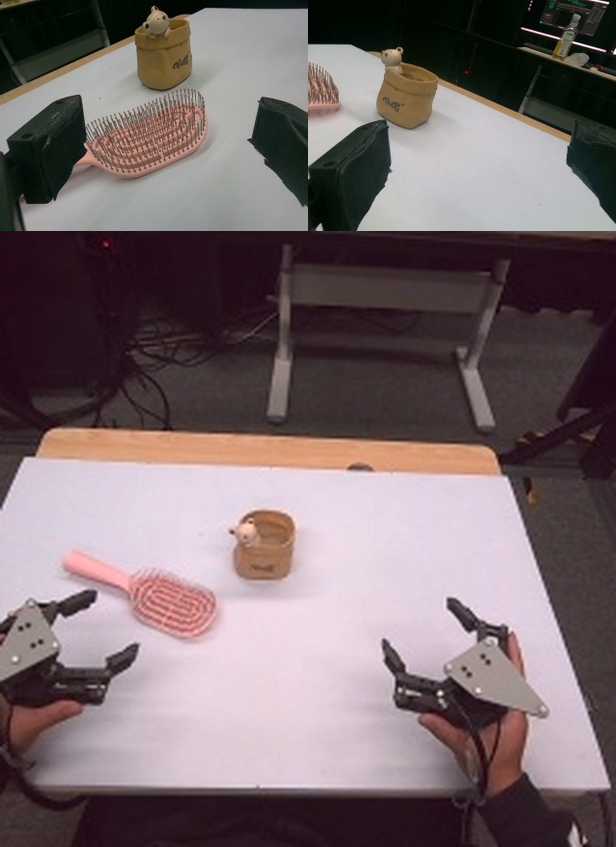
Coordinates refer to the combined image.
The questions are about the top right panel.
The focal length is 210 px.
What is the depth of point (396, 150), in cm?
26.3
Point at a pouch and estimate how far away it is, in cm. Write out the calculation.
Pixel: (406, 96)
Opposite edges: (381, 86), (436, 91)
Size in the image = sqrt((436 - 381)^2 + (91 - 86)^2) = 55 px
True size ≈ 7.8 cm
Depth = focal length * true size / size in the image = 210 * 7.8 / 55 = 29.8 cm
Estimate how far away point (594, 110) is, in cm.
156.6
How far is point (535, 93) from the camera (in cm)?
169.3
